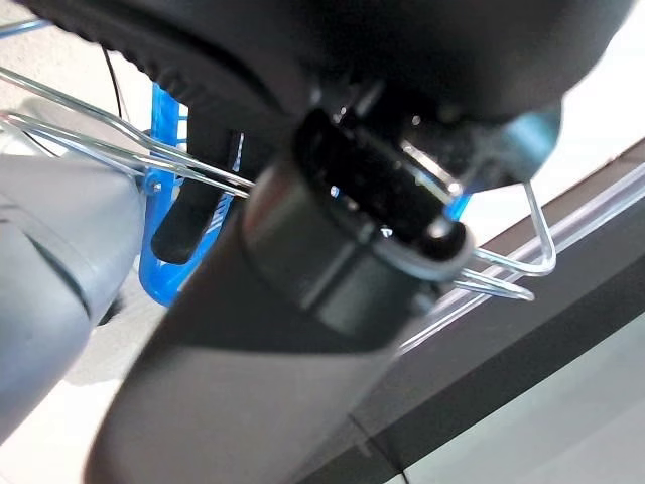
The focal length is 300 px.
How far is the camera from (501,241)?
0.613 m

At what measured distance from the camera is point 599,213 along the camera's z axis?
541 mm

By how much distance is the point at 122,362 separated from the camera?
0.597m

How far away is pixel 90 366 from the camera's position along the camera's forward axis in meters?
0.587

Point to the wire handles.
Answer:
(511, 291)

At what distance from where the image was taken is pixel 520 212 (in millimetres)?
630
